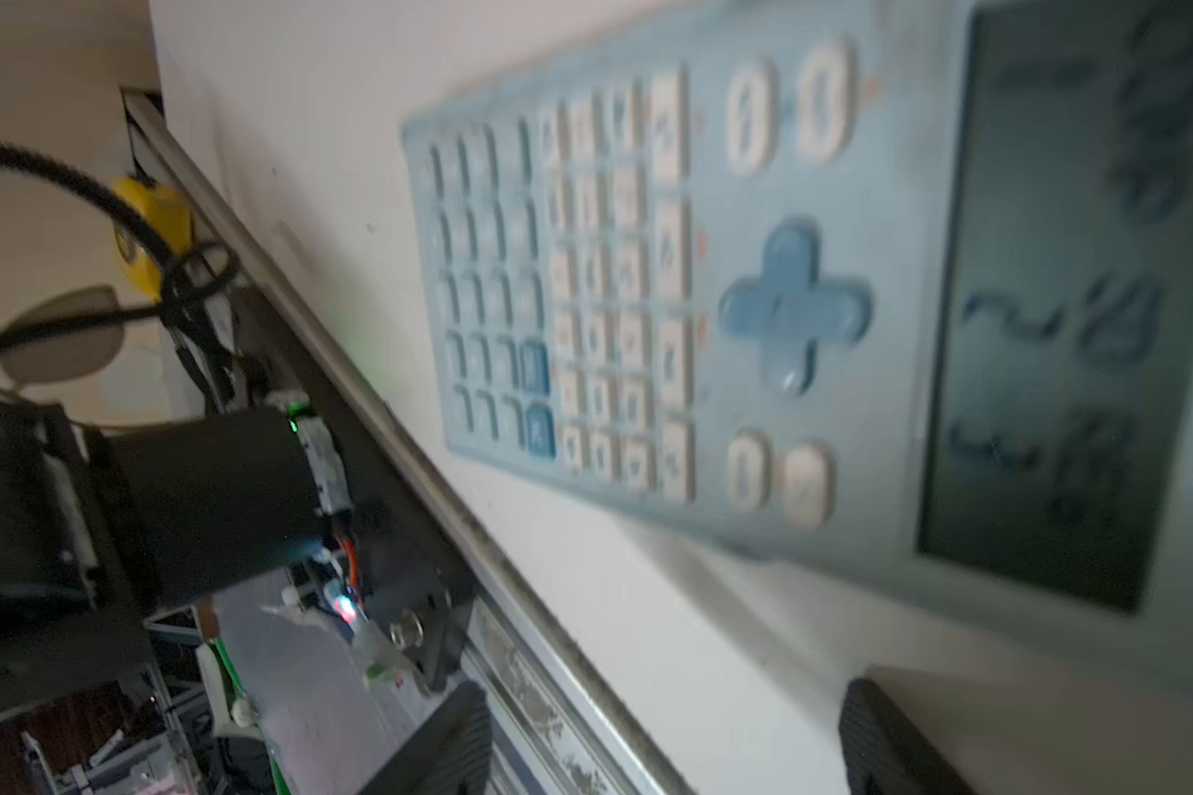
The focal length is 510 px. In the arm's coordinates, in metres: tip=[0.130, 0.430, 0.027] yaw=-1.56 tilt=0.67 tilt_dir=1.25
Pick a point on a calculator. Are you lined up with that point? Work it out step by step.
Calculator: at (788, 291)
Where the gripper would land if it went straight down: (714, 655)
Offset right in the image ~ 0.016 m
Offset up in the image ~ 0.073 m
Image right, in the arm's axes = (cos(yaw), sin(yaw)) = (cos(-1.56), sin(-1.56)) = (0.011, -1.000)
Image up, in the arm's axes = (-sin(yaw), cos(yaw)) = (1.000, 0.011)
Move = offset right * image right + offset up * image up = 0.016 * (0.011, -1.000) + 0.073 * (1.000, 0.011) = (0.073, -0.015) m
New position = tip + move = (0.130, 0.430) + (0.073, -0.015) = (0.203, 0.415) m
Distance to move = sqrt(0.073**2 + (-0.015)**2) = 0.075 m
Lined up (within 0.02 m)? 0.075 >= 0.02, so no
